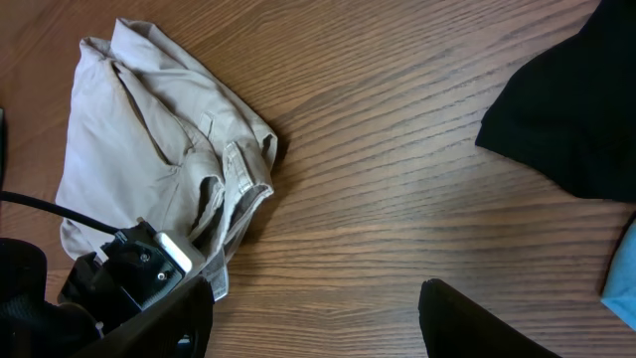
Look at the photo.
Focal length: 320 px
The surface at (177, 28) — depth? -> Approximately 35.6 centimetres
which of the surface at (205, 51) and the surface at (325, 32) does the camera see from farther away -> The surface at (205, 51)
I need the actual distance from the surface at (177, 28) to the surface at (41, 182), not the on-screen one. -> Approximately 36.0 centimetres
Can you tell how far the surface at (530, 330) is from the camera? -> Approximately 22.9 centimetres
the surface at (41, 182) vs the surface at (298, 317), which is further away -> The surface at (41, 182)
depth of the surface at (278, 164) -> Approximately 31.0 centimetres
